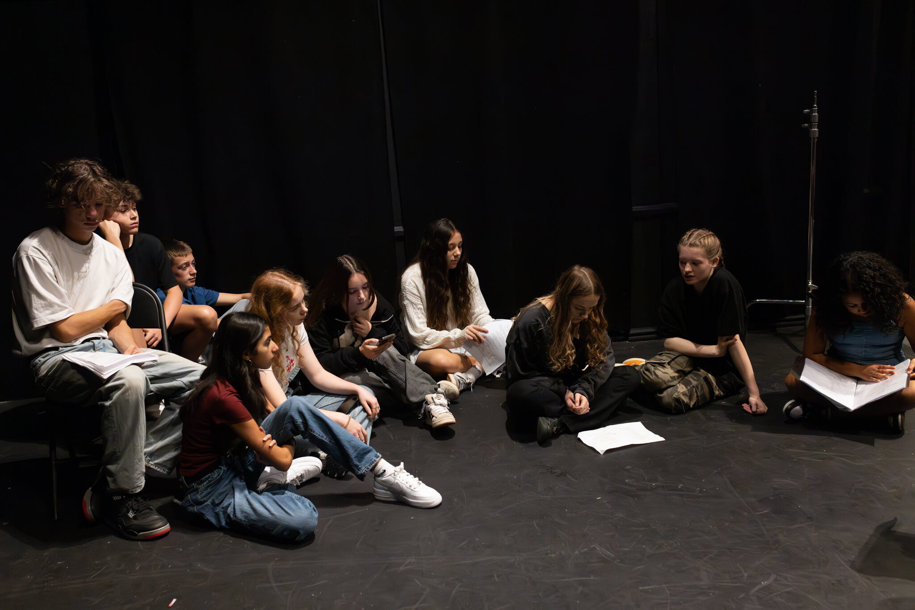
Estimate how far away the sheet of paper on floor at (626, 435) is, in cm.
299.0
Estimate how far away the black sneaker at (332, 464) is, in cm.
281.1
